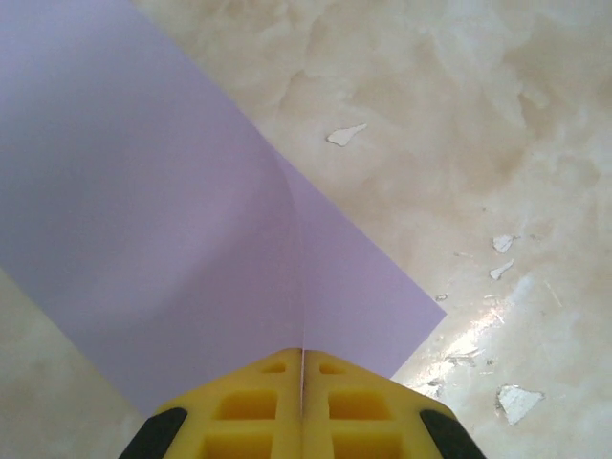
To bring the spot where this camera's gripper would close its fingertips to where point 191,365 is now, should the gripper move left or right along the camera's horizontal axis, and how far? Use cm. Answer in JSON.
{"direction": "left", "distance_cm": 3.8}

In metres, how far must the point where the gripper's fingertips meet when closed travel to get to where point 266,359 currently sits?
0.014

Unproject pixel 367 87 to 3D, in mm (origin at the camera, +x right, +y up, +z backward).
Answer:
(27, 57, -146)

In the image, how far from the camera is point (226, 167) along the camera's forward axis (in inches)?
5.47

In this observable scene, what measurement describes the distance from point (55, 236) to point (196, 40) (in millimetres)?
90

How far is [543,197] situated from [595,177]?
23 millimetres

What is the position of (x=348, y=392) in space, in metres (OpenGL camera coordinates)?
(0.009, -0.030, -0.072)

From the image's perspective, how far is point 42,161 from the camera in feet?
0.448

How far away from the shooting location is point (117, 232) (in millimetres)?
134

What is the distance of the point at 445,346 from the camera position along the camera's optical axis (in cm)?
13.4

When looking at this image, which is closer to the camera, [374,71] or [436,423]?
[436,423]

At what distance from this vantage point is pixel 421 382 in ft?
0.434

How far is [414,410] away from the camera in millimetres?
64

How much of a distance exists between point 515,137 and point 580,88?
36 mm

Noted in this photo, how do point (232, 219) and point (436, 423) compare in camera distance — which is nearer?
point (436, 423)

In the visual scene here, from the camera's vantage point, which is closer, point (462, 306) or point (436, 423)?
point (436, 423)

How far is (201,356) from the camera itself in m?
0.130

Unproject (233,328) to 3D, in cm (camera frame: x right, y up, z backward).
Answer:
(-2.3, -3.4, -13.2)

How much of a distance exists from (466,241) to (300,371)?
0.299ft

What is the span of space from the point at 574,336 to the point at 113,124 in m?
0.188

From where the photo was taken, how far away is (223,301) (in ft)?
0.436

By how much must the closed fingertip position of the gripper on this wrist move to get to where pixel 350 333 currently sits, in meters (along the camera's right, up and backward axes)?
(0.017, -0.001, -0.040)

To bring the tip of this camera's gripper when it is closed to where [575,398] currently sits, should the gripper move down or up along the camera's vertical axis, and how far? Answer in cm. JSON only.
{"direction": "down", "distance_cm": 2.5}

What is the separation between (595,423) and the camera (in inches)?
5.24

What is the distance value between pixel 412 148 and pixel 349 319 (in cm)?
6.9
